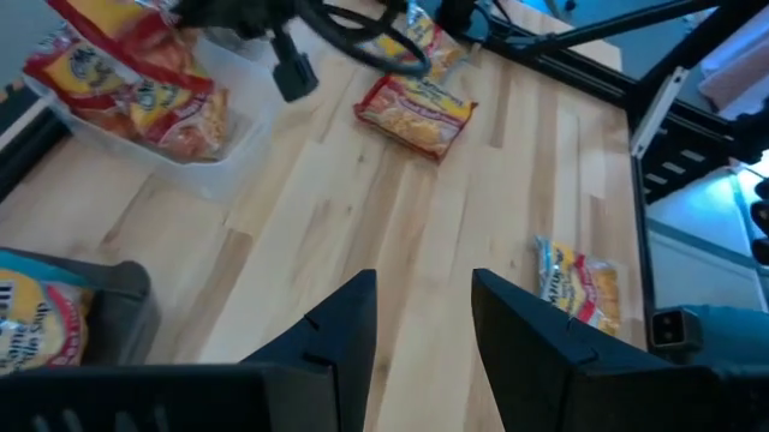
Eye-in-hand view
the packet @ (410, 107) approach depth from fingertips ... 0.443 m
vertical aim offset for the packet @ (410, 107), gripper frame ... up by 0.019 m
